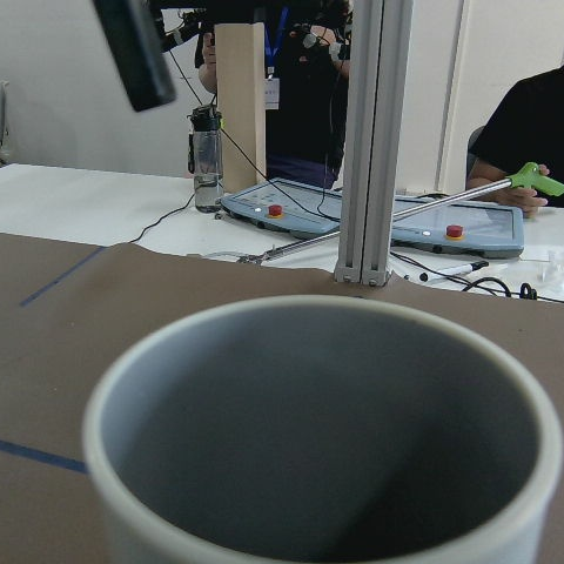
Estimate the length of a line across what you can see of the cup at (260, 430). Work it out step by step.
True span ≈ 9.5 cm
Edge pixels: (84, 430), (559, 430)
Apparent span = 559 - 84 = 475 px
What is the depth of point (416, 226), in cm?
107.8
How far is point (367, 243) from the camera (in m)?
0.671
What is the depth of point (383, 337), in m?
0.140
